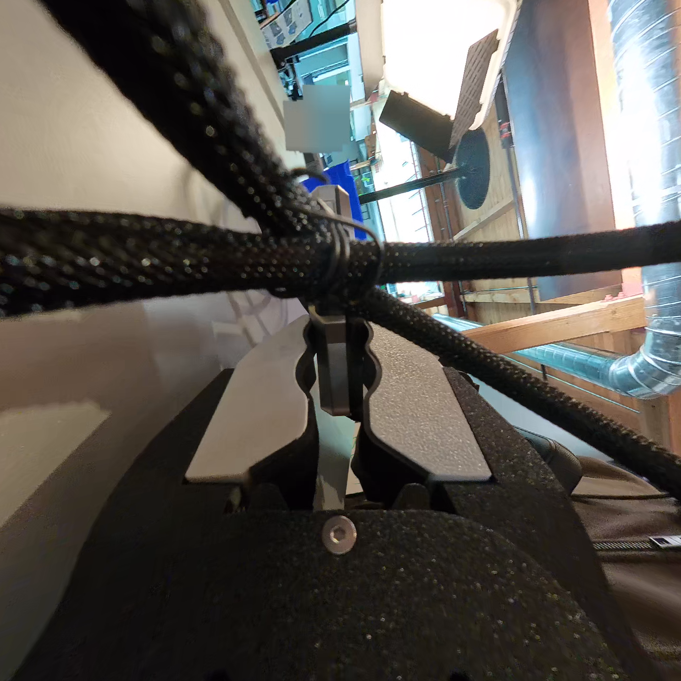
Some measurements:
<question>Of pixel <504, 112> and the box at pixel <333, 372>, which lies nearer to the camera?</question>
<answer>The box at pixel <333, 372>.</answer>
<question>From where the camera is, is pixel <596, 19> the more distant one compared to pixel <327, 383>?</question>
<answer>Yep.</answer>
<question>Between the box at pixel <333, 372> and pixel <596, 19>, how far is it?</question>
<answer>Roughly 2895 millimetres.</answer>
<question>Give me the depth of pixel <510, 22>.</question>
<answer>Roughly 442 millimetres.</answer>
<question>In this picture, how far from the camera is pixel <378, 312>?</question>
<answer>Roughly 80 millimetres.</answer>
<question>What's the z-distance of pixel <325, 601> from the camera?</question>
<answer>Roughly 42 millimetres.</answer>
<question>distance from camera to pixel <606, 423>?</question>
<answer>Roughly 76 millimetres.</answer>
